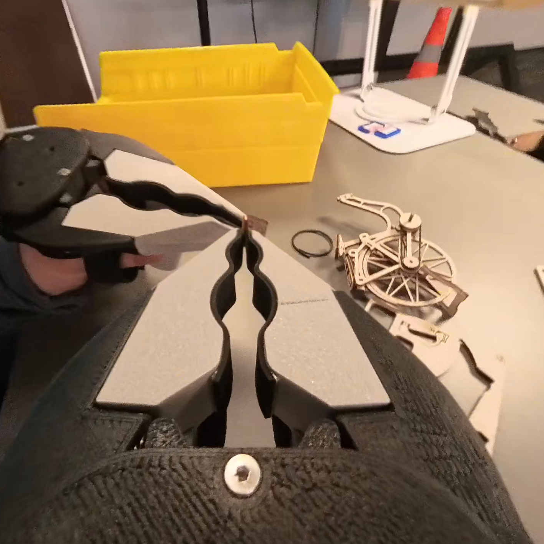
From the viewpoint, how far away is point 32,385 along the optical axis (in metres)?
0.191

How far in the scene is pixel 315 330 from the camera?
0.084m

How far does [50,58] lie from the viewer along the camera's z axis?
6.181 ft

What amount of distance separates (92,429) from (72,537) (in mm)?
19

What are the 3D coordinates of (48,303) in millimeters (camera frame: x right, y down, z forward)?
(-153, 21, 199)

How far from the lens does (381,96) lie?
0.556 m

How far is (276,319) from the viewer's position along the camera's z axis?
3.40 inches

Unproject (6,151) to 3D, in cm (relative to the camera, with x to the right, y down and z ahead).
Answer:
(-15.9, -7.2, 16.7)

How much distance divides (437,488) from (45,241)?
7.06 inches

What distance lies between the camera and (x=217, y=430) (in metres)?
0.182

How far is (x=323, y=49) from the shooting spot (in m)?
2.409

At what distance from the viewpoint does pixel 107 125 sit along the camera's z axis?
0.275 metres

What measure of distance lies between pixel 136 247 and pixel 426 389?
0.145m

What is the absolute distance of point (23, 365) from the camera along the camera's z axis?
0.198 meters

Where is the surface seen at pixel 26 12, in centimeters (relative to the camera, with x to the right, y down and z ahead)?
(-152.7, -161.4, 171.7)

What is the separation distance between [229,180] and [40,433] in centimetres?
32.1
